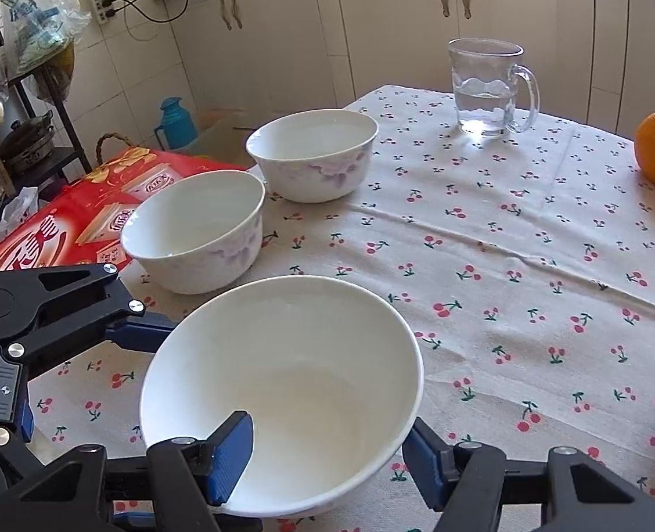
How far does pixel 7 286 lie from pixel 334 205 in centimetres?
25.9

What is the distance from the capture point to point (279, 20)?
132.2 cm

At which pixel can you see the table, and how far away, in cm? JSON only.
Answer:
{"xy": [516, 285], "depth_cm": 26.3}

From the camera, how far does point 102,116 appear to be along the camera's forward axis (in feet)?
4.851

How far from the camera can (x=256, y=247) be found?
29.8cm

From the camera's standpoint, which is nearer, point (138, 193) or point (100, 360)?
point (100, 360)

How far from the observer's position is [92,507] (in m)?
0.058

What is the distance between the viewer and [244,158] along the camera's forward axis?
5.765ft

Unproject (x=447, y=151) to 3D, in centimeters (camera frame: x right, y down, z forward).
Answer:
(11.9, -11.7, 41.1)

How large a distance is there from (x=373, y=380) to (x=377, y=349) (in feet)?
0.039

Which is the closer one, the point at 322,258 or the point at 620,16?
the point at 322,258

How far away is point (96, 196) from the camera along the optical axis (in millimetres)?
537

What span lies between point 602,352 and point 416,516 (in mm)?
145

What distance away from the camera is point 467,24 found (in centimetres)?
100.0

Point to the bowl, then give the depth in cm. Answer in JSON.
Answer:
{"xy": [284, 389], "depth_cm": 17.9}

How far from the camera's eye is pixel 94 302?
0.182 m

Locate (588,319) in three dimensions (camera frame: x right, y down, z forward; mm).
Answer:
(161, 28, 231)

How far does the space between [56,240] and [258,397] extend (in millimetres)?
446

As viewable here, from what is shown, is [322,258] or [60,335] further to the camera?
[322,258]
